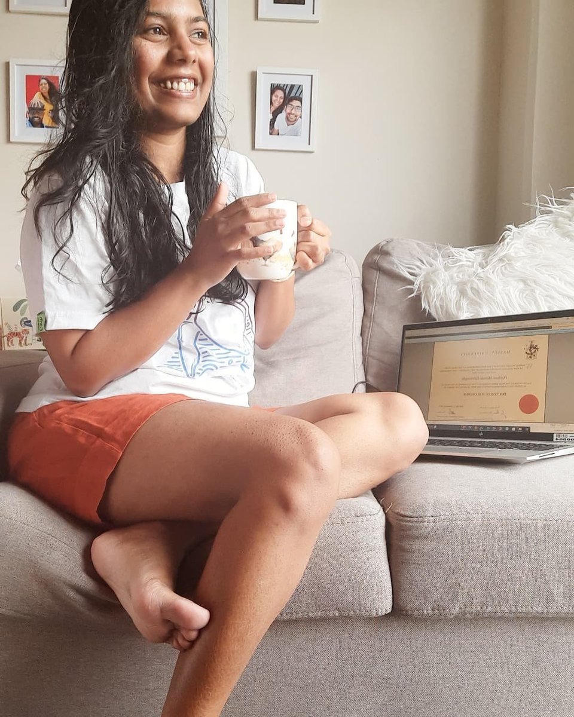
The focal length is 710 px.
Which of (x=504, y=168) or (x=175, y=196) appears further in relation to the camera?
(x=504, y=168)

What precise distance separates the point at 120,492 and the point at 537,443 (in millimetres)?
784

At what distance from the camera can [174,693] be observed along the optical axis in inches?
29.0

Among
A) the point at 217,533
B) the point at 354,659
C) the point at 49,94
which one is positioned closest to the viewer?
the point at 217,533

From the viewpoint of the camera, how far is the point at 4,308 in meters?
2.09

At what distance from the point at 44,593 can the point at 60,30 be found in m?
1.84

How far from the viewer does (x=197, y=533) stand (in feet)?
3.11

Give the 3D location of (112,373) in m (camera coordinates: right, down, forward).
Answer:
(-0.25, 0.02, 1.02)

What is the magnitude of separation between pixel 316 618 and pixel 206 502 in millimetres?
235

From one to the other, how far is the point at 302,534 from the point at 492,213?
1772mm

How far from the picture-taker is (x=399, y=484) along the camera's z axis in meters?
1.11

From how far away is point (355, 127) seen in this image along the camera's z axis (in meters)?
2.24

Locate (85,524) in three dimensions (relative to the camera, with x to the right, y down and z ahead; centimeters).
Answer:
(-28, 23, 97)

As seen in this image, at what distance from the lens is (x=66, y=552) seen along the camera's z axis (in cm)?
89

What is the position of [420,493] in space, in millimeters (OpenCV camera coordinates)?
(192, 195, 1020)

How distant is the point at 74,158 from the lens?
1.09 metres

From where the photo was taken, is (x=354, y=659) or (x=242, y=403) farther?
(x=242, y=403)

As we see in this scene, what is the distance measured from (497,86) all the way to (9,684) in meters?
2.13

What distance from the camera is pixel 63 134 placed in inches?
46.1

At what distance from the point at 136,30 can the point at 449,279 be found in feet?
2.84

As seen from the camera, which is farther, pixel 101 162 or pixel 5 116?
pixel 5 116

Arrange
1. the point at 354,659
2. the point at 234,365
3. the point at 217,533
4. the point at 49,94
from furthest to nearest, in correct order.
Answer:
the point at 49,94, the point at 234,365, the point at 354,659, the point at 217,533

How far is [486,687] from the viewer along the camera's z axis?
100cm
